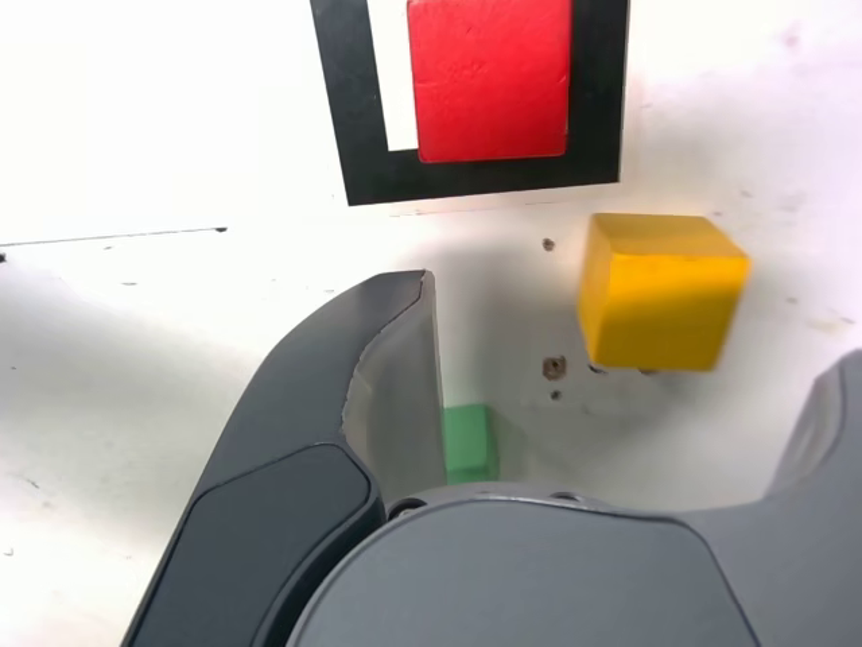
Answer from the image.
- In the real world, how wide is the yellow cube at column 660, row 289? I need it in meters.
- roughly 0.052 meters
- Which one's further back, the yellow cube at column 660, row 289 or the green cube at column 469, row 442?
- the green cube
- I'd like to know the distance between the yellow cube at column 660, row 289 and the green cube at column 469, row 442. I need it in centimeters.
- roughly 10.0 centimeters
